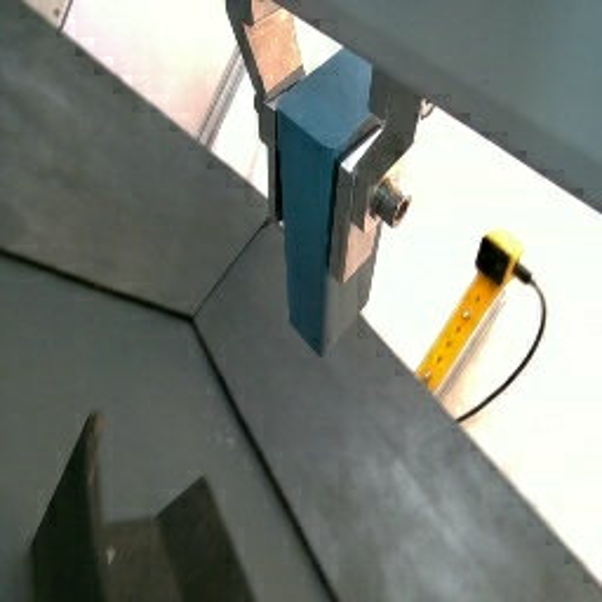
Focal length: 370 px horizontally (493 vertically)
Along the viewing direction, how far away is the dark L-shaped fixture near (132, 542)? Answer in cm.
=> 24.0 centimeters
Along the viewing direction, how far away is point (584, 452)? Answer in cm.
=> 41.7 centimeters
Along the viewing direction, how far away is the yellow tape measure near (478, 292)? Answer in cm.
=> 48.6 centimeters
Along the viewing direction, how far away is point (17, 360)? Answer in cm.
=> 29.0 centimeters
Along the viewing direction, how far away is point (506, 365)? Answer in cm.
=> 49.6 centimeters
Along the viewing direction, how far away is point (248, 436)? Answer in cm.
=> 43.0 centimeters
Compare the depth of point (231, 231) and point (292, 574); which is closer to the camera?
=> Point (292, 574)
Give me the range from the camera to point (584, 269). Answer in cm.
=> 46.5 centimeters
